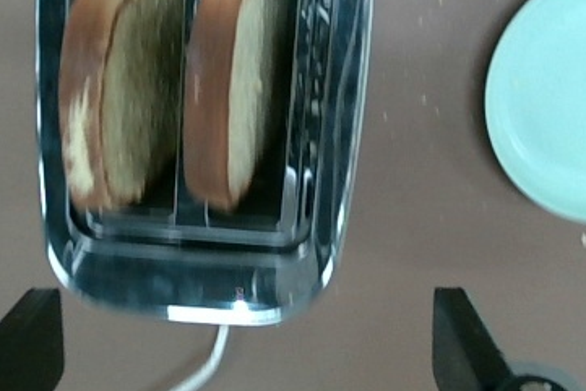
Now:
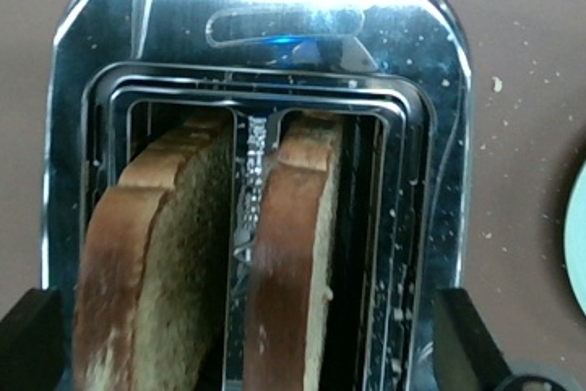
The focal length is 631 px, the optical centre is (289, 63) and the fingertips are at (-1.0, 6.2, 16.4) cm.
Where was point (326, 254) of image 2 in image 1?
[256, 53]
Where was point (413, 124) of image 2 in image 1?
out of view
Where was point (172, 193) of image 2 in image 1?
out of view
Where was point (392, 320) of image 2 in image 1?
[309, 110]
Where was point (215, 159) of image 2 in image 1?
out of view
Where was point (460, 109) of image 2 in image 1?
out of view
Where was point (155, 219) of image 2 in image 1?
[121, 7]
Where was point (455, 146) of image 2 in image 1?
out of view
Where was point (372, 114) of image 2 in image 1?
out of view
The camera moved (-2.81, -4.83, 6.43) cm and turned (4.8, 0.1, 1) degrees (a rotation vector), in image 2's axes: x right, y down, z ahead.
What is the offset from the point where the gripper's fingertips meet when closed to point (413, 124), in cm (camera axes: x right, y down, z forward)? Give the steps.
Same point in image 1: out of view, so can't triangulate
Estimated depth ~ 21.7 cm
Right of the camera = (x - centre x) * depth / focal length = (413 - 289) * 21.7 / 631 = 4.3 cm
Down from the camera = (y - centre y) * depth / focal length = (124 - 63) * 21.7 / 631 = 2.1 cm
Offset = (right, down, depth) - fingertips = (4.3, 2.1, 21.7) - (-1.0, 6.2, 16.4) = (5.3, -4.1, 5.3) cm
Between the fingers? no
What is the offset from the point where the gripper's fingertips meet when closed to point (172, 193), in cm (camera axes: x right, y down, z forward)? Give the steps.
Same point in image 1: out of view, so can't triangulate
Estimated depth ~ 21.3 cm
Right of the camera = (x - centre x) * depth / focal length = (172 - 289) * 21.3 / 631 = -3.9 cm
Down from the camera = (y - centre y) * depth / focal length = (193 - 63) * 21.3 / 631 = 4.4 cm
Offset = (right, down, depth) - fingertips = (-3.9, 4.4, 21.3) - (-1.0, 6.2, 16.4) = (-2.9, -1.8, 4.9) cm
Between the fingers? no
